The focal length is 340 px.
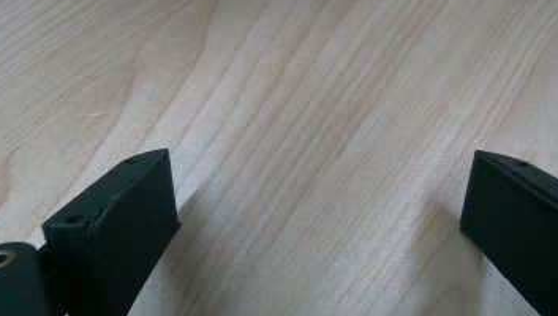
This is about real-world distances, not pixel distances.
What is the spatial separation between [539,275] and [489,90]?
0.076 meters

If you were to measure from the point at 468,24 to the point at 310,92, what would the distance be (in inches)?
2.80

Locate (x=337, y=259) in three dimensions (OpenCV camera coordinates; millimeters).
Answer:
(16, 28, 94)

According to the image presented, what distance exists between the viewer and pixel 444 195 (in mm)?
102

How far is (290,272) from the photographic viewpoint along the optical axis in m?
0.093

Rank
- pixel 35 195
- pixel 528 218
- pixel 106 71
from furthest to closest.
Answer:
pixel 106 71
pixel 35 195
pixel 528 218

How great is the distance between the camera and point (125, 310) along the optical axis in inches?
2.60

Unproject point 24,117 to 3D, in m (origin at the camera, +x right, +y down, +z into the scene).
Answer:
(-0.086, -0.014, 0.119)

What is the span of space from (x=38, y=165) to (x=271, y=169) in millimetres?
74

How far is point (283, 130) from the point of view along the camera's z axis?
11.3cm

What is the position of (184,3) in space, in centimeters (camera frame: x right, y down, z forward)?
(-3.8, -6.2, 14.1)

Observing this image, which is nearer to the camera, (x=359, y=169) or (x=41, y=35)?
(x=359, y=169)

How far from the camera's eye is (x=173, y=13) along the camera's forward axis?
139 mm

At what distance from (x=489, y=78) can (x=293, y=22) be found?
0.247 feet

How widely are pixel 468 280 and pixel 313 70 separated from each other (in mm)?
83

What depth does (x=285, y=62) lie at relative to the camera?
12.6 cm

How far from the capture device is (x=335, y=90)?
0.120 metres

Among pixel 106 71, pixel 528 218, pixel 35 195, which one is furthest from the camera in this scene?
pixel 106 71

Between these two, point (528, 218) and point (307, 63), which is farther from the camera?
point (307, 63)

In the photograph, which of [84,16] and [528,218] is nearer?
[528,218]

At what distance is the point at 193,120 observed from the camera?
116 mm

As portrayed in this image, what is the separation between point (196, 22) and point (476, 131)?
0.360 feet

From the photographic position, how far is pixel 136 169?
3.03 inches
